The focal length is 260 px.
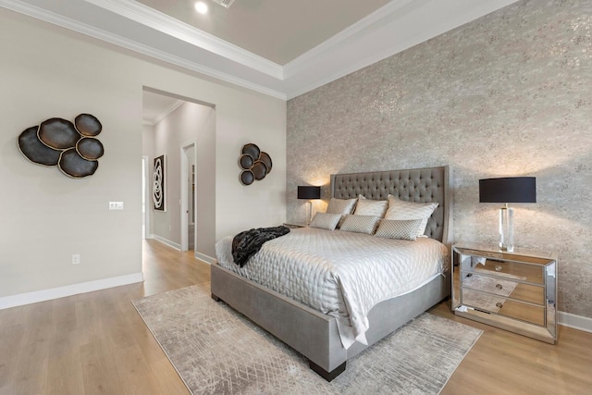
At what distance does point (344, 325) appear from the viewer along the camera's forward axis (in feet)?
5.42

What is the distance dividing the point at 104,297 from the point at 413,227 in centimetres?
356

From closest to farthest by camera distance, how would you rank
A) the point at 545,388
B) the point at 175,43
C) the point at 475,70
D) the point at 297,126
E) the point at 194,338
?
the point at 545,388 → the point at 194,338 → the point at 475,70 → the point at 175,43 → the point at 297,126

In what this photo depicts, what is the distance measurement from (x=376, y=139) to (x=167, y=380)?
3.56 m

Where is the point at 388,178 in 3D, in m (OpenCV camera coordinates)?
(1.26, -0.25, 3.56)

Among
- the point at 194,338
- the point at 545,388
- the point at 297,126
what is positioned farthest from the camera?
the point at 297,126

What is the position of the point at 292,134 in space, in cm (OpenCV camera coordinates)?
(-6, -125, 518)

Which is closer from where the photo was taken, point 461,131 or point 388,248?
point 388,248

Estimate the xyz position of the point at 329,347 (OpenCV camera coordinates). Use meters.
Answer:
(0.21, 0.92, 1.59)

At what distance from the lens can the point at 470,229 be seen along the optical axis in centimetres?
290

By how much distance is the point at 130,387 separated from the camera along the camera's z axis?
62.5 inches

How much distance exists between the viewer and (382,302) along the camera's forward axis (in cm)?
196

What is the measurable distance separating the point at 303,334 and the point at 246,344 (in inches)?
22.5

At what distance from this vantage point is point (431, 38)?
10.4 ft

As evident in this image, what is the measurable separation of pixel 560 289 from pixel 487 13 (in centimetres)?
284

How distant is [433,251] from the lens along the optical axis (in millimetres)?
2580

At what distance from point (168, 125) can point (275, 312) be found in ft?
18.6

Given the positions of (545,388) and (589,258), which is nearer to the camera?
(545,388)

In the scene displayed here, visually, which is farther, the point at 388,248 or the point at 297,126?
the point at 297,126

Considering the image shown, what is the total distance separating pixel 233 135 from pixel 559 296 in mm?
4566

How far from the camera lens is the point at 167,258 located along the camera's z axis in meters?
4.82

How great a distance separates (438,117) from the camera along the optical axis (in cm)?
313

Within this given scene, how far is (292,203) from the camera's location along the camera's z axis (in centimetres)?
519
